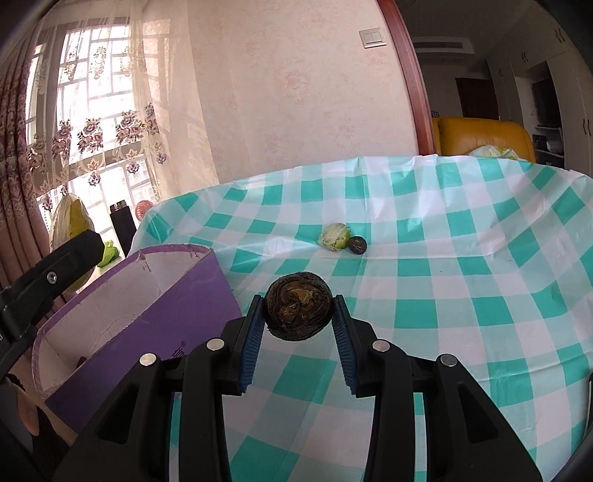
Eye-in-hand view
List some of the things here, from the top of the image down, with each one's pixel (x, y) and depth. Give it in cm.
- red small fan: [141, 208]; 73.7 cm
- black bottle: [124, 225]; 48.5 cm
- dark round fruit: [357, 244]; 42.8 cm

